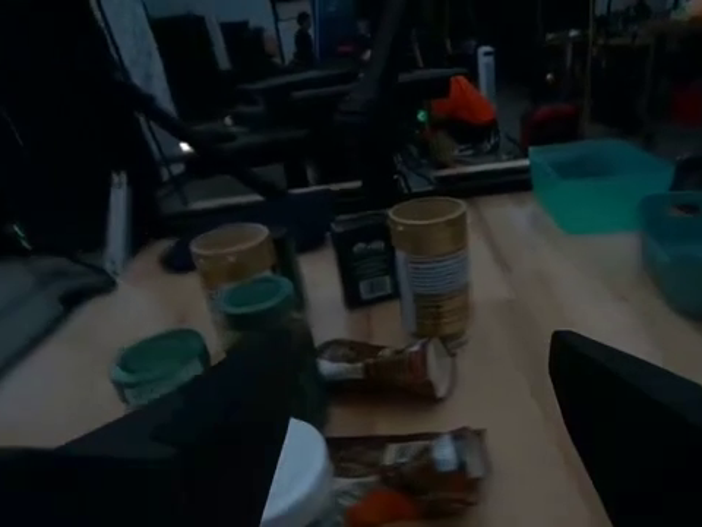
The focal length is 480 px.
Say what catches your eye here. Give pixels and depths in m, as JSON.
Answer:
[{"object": "tan jar", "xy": [429, 271], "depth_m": 0.350}]

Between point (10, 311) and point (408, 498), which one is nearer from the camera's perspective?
point (408, 498)

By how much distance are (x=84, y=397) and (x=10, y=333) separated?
0.192m

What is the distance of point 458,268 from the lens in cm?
35.5

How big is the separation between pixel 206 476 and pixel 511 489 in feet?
0.778

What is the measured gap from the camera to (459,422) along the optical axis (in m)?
0.305

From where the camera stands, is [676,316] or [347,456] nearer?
[347,456]

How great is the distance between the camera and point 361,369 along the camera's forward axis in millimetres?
326

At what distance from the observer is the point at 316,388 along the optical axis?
30.5 centimetres

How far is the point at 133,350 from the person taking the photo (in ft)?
0.782

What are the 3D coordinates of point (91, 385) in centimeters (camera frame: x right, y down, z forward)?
(-21.7, 10.2, 41.3)

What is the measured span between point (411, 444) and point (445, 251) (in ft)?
0.454

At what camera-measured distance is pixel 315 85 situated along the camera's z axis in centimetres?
111.0

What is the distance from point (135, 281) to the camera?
60.9 cm

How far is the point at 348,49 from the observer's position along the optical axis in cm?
133.7

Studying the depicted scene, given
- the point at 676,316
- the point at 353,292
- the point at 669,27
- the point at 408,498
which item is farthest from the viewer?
the point at 669,27

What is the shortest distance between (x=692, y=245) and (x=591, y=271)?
11.0 centimetres

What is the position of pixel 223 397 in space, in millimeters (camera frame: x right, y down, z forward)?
(-19, 20, 73)
